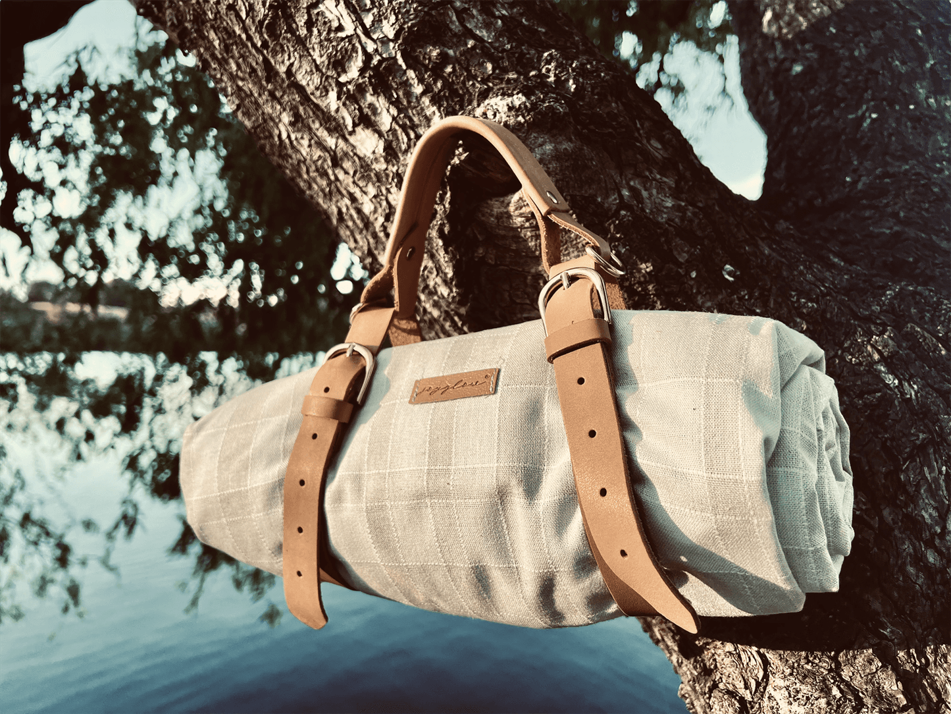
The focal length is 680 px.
Question: Compare the depth of the spot at <428, 93> and the silver buckle at <565, 284>. Which is farther?
Answer: The spot at <428, 93>.

Question: Compare the depth of the spot at <416, 51> and the rolled picnic blanket at <518, 487>. Which is farther?
Answer: The spot at <416, 51>.

Question: The leather buckle strap at <605, 457> is how far from the camera? (Unit: centimeters)
Answer: Approx. 35.2cm.

Question: Tell me the distance between the strap keeper loop at <576, 337> and the spot at <490, 581>. (Unit: centimeters)
Answer: Approx. 15.4cm.

Question: Looking at this photo, what's the depth of the strap keeper loop at <576, 337>? (Unit: centimeters)
Answer: Approx. 37.3cm.

